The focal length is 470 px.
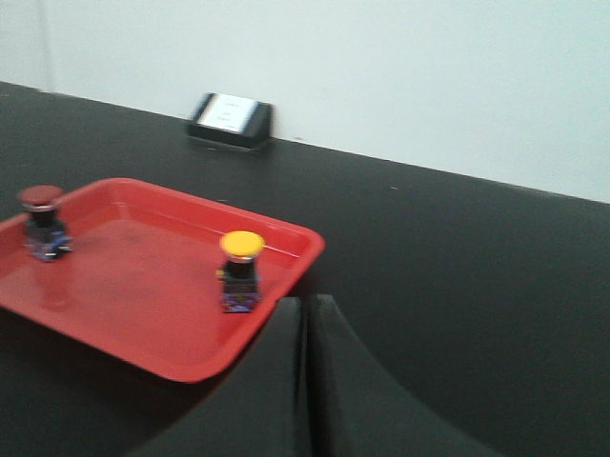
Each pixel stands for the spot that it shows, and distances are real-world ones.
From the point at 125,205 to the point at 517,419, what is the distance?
0.522 metres

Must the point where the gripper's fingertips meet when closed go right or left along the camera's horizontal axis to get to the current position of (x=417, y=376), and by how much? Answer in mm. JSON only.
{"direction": "right", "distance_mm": 101}

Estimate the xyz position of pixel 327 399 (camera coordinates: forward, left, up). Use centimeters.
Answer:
(7.8, -0.4, -3.1)

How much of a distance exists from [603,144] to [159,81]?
847 millimetres

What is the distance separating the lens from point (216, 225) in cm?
60.3

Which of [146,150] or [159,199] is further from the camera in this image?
[146,150]

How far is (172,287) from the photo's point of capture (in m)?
0.497

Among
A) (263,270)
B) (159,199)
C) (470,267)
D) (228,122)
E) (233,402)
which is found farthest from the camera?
(228,122)

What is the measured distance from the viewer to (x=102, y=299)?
0.471 m

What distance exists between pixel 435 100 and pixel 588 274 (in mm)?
383

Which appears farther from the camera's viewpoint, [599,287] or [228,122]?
[228,122]

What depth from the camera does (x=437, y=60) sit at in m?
0.801

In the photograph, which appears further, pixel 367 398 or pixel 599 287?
pixel 599 287

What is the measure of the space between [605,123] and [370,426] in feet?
2.793

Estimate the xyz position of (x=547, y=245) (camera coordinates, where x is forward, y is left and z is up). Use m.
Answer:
(0.655, -0.337, -0.043)

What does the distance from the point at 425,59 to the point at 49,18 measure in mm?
824

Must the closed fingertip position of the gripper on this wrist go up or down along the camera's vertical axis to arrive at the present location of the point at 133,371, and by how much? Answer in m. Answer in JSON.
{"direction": "down", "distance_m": 0.101}

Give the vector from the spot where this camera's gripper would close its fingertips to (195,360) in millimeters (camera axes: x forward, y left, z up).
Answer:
(289, 92, -97)

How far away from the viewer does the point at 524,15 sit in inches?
28.76

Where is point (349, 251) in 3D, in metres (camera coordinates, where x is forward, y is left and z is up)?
(0.594, -0.058, -0.048)

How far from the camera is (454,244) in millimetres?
633

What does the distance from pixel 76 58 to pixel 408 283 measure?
0.926 m

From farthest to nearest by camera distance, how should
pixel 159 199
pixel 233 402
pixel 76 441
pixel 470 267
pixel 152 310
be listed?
pixel 159 199
pixel 470 267
pixel 152 310
pixel 76 441
pixel 233 402

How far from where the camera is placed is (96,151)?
0.824 metres

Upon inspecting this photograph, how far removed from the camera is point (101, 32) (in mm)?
1017

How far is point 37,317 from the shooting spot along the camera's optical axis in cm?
39.8

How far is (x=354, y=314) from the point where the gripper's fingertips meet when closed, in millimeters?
376
